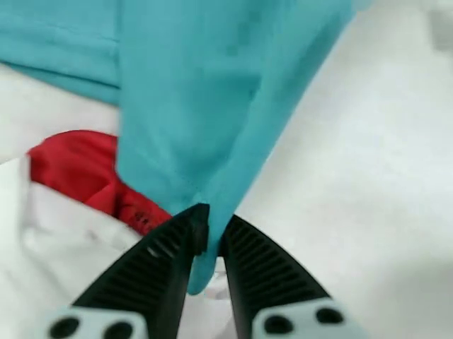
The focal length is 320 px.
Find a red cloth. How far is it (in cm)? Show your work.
Position in the image: (73, 162)
Opposite edges: (89, 205), (115, 151)
Apparent span = √((115 − 89)² + (205 − 151)²) = 60 px
Actual span ≈ 3.0 cm
Distance = focal length × actual span ÷ apparent span = 320 × 3.0 ÷ 60 = 16.0 cm
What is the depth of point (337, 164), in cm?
15.1
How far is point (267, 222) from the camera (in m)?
0.169
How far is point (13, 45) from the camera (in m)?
0.148
